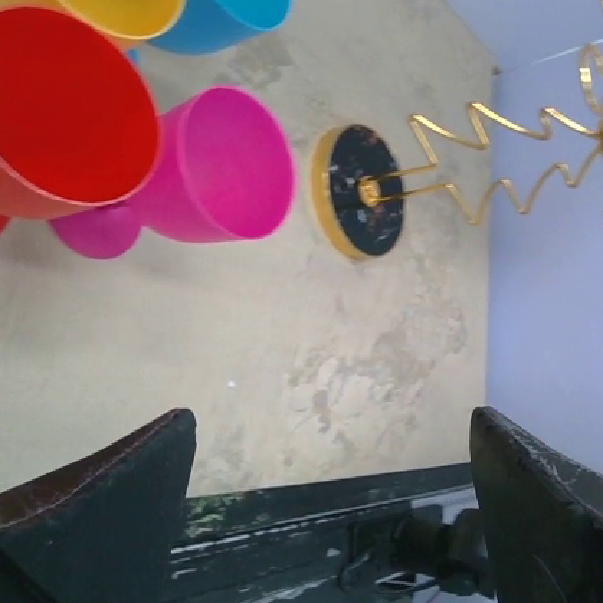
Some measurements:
Operator: How far must the fingertips go to be at the blue bowl at (x=226, y=16), in inches? No need to be exact.
Robot: 10 in
